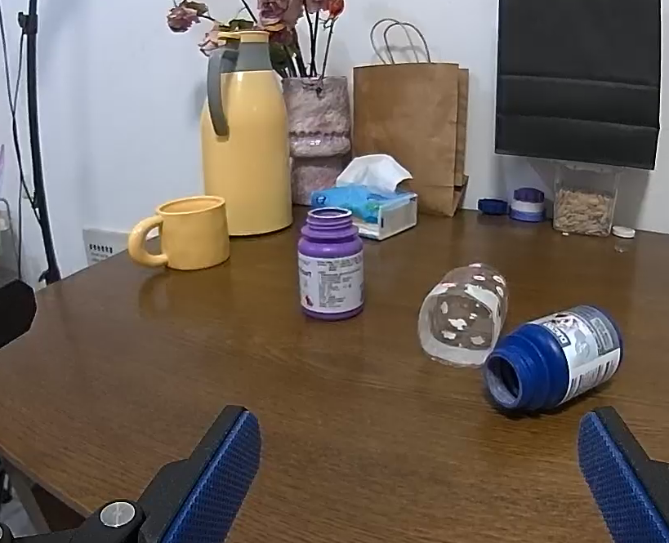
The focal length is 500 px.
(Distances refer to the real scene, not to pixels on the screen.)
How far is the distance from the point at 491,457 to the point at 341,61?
819 millimetres

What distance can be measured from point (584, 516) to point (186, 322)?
1.294ft

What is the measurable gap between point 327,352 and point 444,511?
0.197 metres

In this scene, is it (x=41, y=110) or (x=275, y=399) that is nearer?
(x=275, y=399)

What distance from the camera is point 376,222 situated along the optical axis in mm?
704

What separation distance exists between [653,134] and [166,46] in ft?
3.481

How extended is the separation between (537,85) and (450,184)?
0.752ft

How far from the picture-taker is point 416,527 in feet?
0.798

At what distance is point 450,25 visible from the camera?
80.0 centimetres

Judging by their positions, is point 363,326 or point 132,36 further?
point 132,36

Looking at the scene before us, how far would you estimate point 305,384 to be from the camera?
383mm

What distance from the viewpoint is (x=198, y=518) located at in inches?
3.24

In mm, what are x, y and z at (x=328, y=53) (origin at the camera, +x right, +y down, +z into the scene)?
(-22, -423, 917)

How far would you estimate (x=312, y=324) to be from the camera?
1.560ft

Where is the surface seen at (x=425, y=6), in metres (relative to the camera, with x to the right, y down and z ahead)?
(0.148, -0.479, 0.805)

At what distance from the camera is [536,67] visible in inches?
25.83

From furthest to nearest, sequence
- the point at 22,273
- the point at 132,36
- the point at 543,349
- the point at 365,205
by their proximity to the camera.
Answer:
the point at 22,273
the point at 132,36
the point at 365,205
the point at 543,349

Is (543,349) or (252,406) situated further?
(252,406)

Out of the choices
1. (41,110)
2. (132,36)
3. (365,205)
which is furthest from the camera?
(41,110)

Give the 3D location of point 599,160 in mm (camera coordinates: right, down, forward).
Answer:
(378, -164, 642)

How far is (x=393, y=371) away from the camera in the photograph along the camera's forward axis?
15.47 inches

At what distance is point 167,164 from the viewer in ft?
3.933

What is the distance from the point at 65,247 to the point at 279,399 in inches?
57.65
